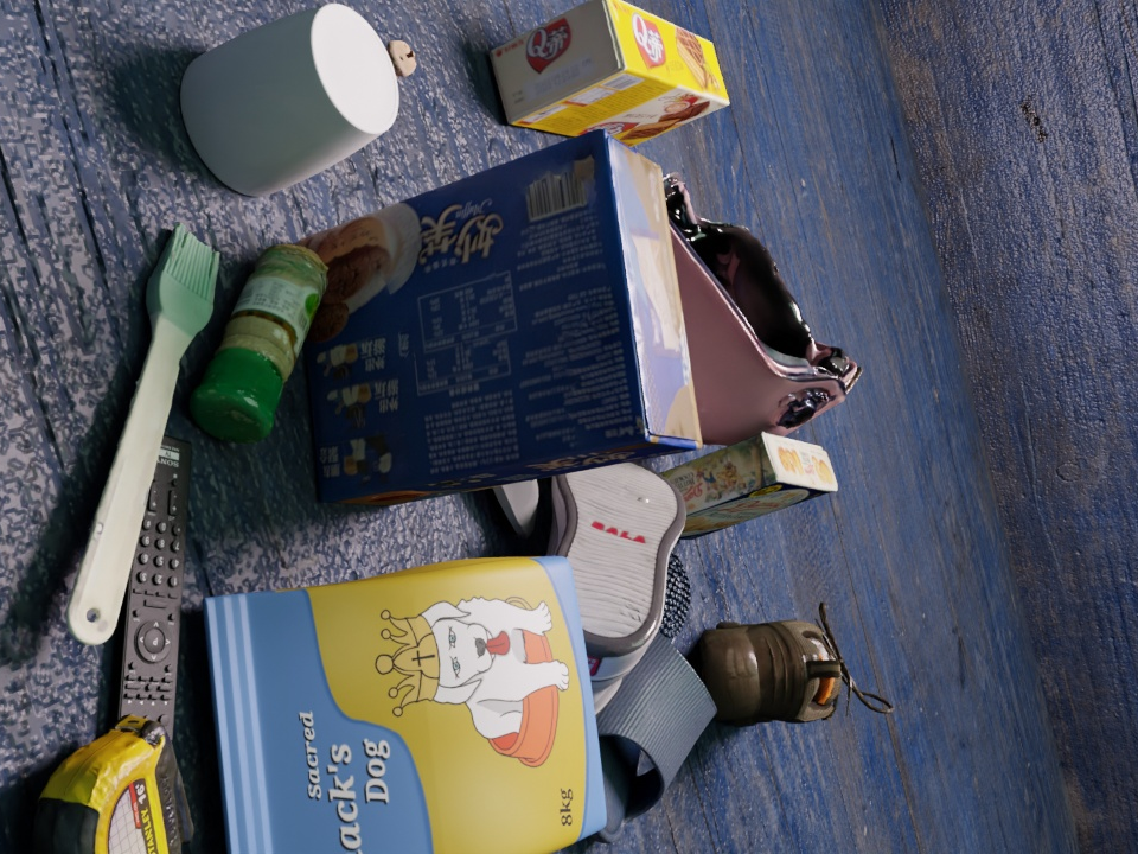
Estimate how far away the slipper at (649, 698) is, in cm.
81.7
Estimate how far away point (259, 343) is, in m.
0.538
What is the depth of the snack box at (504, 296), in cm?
58.3
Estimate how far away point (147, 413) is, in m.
0.489
